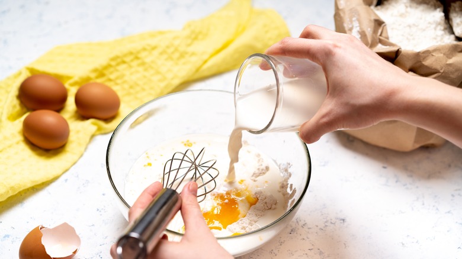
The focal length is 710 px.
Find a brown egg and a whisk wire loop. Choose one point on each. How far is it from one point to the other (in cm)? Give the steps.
Brown egg: at (42, 93), depth: about 83.7 cm
Whisk wire loop: at (191, 172), depth: about 78.5 cm
Difference in the image plane: about 20.0 cm
Depth difference = 83.7 - 78.5 = 5.2 cm
Total distance = sqrt(difference in the image plane^2 + depth difference^2) = sqrt(20.0^2 + 5.2^2) = 20.7 cm
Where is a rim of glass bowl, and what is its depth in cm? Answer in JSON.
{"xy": [177, 233], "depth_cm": 64.0}
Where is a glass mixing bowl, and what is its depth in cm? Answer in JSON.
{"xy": [204, 122], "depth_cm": 86.0}
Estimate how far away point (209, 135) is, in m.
0.839
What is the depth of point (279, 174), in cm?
79.7
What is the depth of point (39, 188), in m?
0.790
